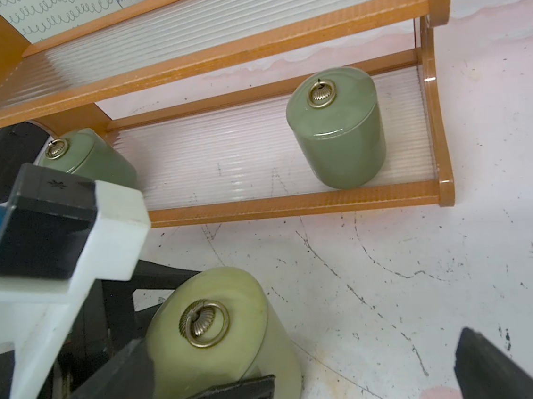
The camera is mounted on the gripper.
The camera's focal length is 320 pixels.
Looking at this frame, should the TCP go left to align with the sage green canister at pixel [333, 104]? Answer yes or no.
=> No.
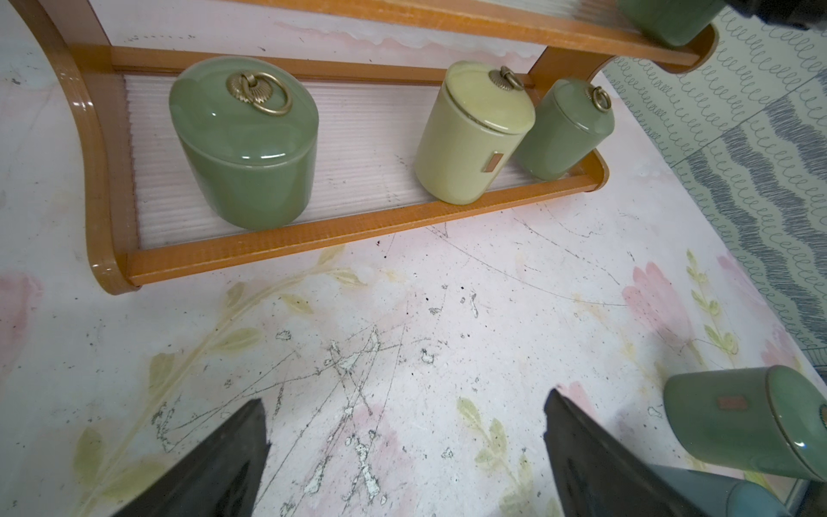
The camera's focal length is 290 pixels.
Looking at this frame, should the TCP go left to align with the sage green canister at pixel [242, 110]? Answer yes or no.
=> Yes.
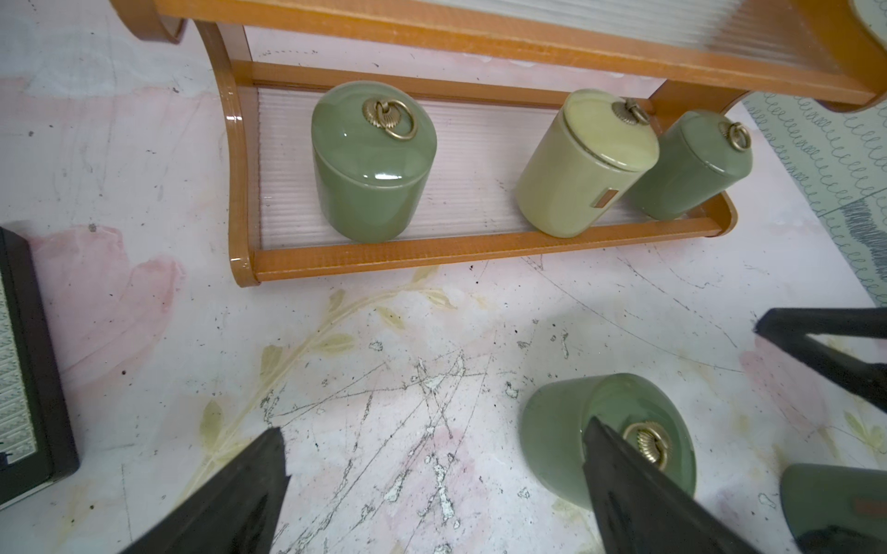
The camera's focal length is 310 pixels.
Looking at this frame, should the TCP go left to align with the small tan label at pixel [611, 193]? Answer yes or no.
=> No.
